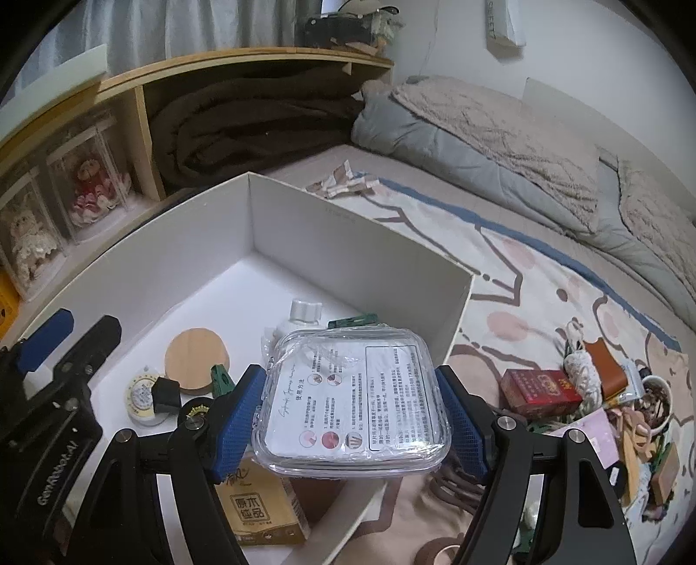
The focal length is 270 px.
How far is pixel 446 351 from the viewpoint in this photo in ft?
0.49

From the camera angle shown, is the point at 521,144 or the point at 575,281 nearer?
the point at 575,281

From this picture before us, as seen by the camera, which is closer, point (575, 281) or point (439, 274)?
point (439, 274)

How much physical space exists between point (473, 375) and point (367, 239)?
0.578 feet

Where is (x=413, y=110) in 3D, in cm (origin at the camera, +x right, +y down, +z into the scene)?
(17.1, -50.8, 57.6)

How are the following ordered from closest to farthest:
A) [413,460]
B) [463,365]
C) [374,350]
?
[413,460] → [374,350] → [463,365]

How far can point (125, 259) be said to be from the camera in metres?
0.18

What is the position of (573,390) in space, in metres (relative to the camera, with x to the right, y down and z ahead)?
(0.237, 0.097, 0.200)

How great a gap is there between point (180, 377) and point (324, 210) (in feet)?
0.68

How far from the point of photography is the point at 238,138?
0.41m

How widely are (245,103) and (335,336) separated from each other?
19.65 inches

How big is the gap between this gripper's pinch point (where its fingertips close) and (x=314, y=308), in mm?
117

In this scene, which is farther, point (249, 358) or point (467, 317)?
point (467, 317)

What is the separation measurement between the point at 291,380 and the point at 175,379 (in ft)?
0.55

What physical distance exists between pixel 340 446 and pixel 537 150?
823mm

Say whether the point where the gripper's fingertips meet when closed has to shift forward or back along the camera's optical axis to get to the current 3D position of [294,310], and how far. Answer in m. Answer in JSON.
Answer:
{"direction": "forward", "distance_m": 0.110}

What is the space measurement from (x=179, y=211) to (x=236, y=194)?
7.4 centimetres

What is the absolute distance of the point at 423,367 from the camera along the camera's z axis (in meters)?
0.11

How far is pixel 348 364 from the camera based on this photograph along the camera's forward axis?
114 mm

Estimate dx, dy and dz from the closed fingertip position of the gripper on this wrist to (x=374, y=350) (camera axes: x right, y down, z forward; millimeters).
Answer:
(10, -14, -11)

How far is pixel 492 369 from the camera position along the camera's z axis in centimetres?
25.9

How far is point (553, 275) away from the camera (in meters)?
0.35

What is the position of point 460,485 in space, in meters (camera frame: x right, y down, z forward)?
(0.081, 0.138, 0.151)

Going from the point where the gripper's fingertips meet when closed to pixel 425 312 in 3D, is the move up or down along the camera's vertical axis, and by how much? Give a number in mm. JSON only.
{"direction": "up", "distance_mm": 24}

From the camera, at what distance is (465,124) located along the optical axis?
1.837 feet

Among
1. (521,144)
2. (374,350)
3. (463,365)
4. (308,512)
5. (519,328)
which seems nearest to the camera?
(374,350)

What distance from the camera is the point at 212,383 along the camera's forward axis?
8.17 inches
